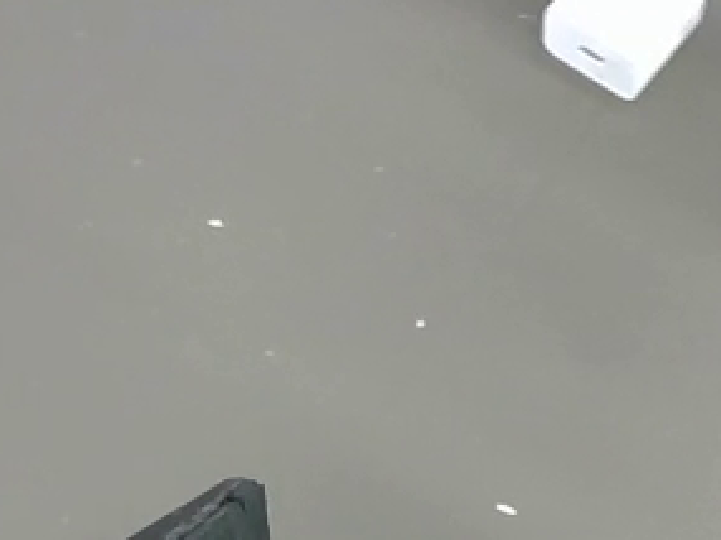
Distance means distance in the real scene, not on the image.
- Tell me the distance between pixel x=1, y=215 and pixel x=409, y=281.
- About 19.1 cm.
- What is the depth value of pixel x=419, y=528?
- About 39.4 cm.
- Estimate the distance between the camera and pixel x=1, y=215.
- About 48.1 cm.
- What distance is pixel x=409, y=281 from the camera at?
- About 44.1 cm.
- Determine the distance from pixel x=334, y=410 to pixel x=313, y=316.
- About 4.4 cm.
